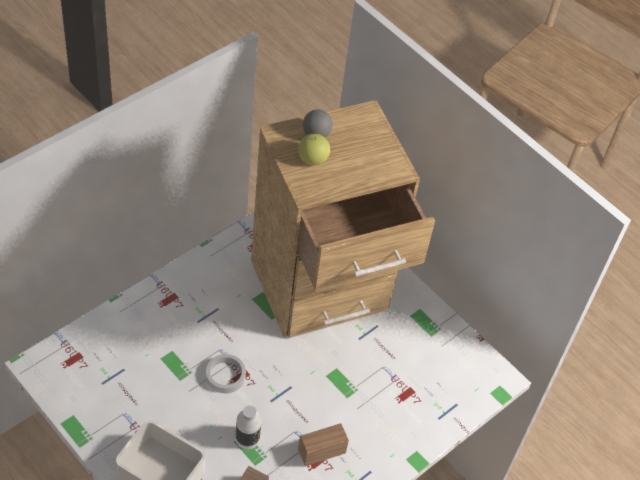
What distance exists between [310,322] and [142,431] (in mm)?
491

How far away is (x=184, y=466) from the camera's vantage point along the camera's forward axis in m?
2.66

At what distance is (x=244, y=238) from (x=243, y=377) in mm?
430

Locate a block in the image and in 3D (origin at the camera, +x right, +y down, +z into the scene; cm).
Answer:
[323, 444], at (0.8, 45.8, 265.2)

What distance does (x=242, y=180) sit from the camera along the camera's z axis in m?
3.52

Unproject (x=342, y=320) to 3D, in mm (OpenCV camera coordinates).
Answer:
(55, 198, 2912)

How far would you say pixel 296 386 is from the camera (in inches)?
110.74

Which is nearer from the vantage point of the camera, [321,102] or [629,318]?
[629,318]

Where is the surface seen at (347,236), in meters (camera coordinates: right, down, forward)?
(0.062, -0.008, 2.667)

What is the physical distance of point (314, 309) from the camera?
9.252 ft

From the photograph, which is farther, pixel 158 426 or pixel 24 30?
pixel 24 30

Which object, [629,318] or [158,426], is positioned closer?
[158,426]

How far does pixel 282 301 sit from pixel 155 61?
6.539ft

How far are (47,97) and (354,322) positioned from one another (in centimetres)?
195.6

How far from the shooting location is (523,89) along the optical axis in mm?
3971

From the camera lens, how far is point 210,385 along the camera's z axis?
2.79 meters

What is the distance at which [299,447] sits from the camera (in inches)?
105.93

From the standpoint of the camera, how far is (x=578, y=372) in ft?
12.65
